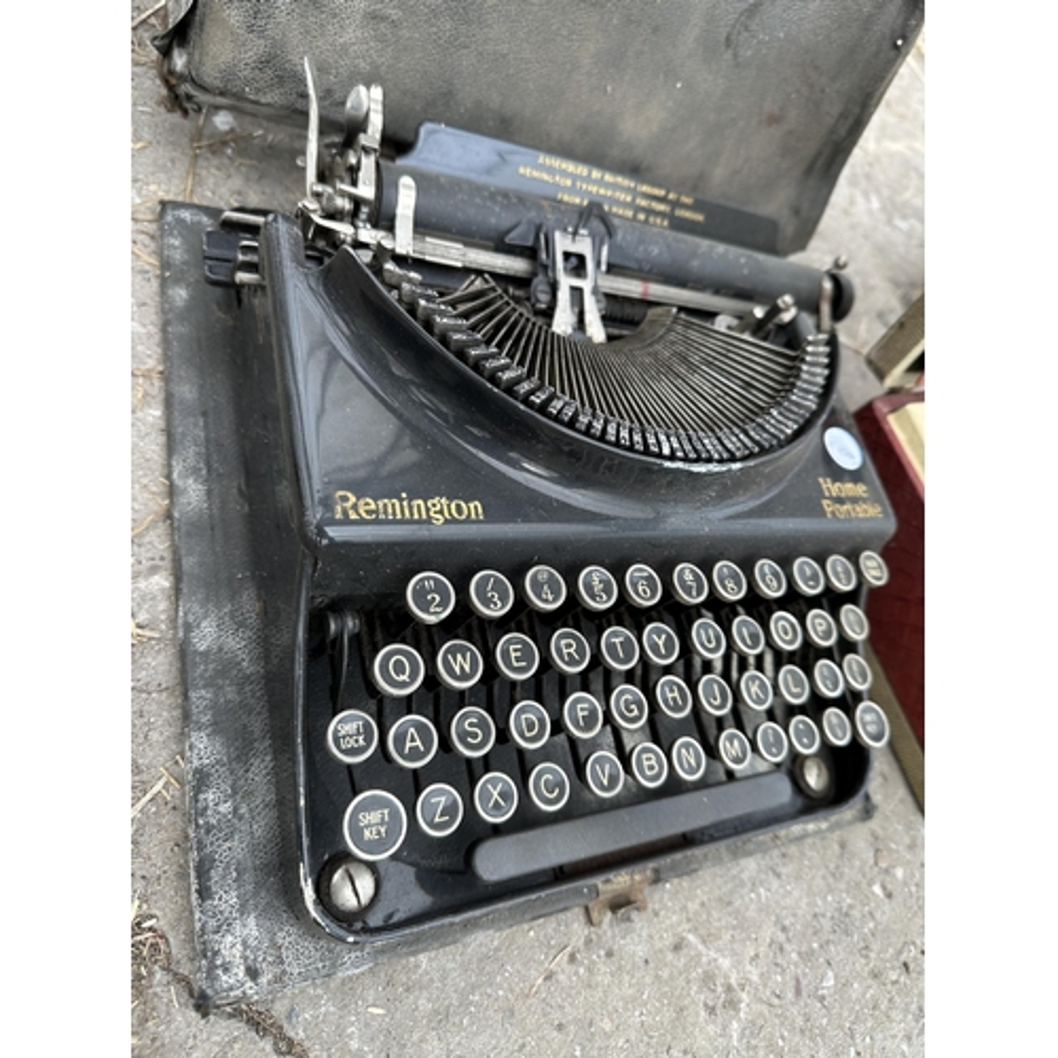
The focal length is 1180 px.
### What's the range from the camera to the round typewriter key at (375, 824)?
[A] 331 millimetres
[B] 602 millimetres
[A]

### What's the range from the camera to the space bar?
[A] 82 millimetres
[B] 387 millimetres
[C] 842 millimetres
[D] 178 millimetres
[B]

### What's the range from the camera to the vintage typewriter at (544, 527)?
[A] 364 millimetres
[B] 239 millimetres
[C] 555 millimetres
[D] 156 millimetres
[A]

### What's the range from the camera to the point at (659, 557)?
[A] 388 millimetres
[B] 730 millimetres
[A]

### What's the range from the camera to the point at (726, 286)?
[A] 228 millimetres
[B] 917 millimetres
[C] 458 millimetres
[C]

